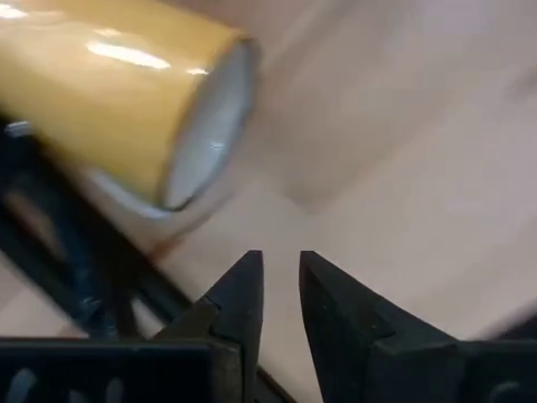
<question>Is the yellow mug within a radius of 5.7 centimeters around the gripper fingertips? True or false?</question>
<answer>False</answer>
